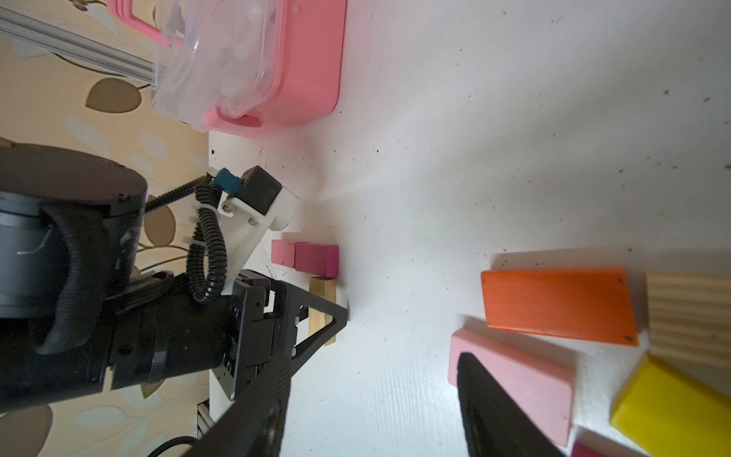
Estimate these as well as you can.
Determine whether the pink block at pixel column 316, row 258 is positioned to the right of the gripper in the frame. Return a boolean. False
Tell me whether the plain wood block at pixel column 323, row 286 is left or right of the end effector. Left, as far as I can tell.
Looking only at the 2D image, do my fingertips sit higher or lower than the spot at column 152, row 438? In the 2D image, the fingertips appear higher than the spot at column 152, row 438.
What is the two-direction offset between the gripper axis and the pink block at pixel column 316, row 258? Shift 6 centimeters left and 6 centimeters down.
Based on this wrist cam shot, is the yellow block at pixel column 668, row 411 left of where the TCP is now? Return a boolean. False
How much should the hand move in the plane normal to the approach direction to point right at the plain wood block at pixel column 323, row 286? Go 5 centimeters left and 7 centimeters down.
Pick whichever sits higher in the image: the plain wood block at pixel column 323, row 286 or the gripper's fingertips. In the image, the plain wood block at pixel column 323, row 286 appears higher than the gripper's fingertips.
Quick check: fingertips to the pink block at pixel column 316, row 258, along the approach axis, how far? Around 15 centimeters forward.
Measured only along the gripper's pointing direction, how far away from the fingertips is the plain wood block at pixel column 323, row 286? Estimated 14 centimeters.
